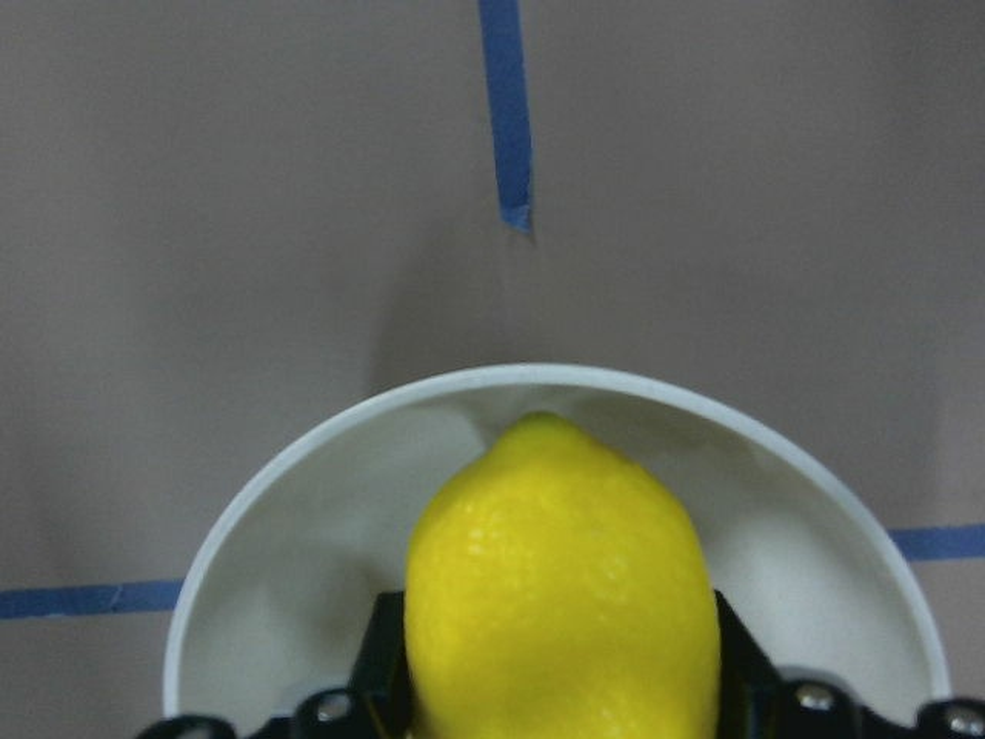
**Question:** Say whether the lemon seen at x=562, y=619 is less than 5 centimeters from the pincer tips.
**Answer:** Yep.

